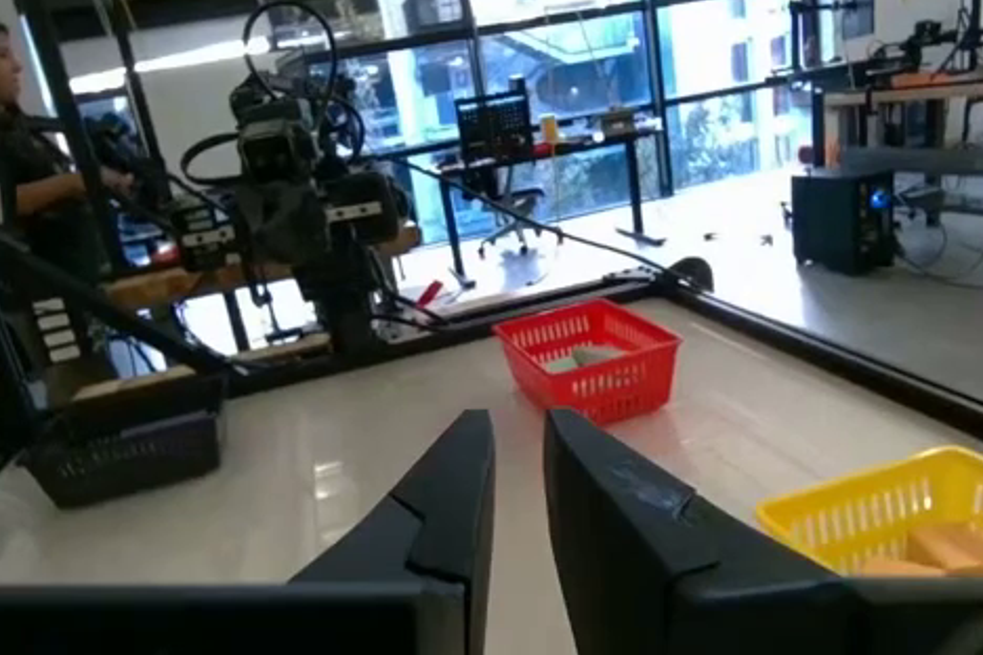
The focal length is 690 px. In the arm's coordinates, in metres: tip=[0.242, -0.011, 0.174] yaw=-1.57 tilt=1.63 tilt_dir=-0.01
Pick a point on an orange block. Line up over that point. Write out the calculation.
Orange block: pixel (948, 546)
Where the gripper would land: below the picture
Gap right in the picture ≈ 0.176 m
Gap up in the picture ≈ 0.152 m
Picture right, in the arm's axes = (cos(yaw), sin(yaw)) = (cos(-1.57), sin(-1.57)) = (0.001, -1.000)
Picture up, in the arm's axes = (-sin(yaw), cos(yaw)) = (1.000, 0.001)
Move = gap right × picture right + gap up × picture up = 0.176 × (0.001, -1.000) + 0.152 × (1.000, 0.001) = (0.152, -0.176) m
New position = tip + move = (0.242, -0.011) + (0.152, -0.176) = (0.394, -0.187) m
Length of the move = √(0.152² + (-0.176)²) = 0.233 m
Lined up before the move (within 0.02 m)? 0.233 ≥ 0.02, so no
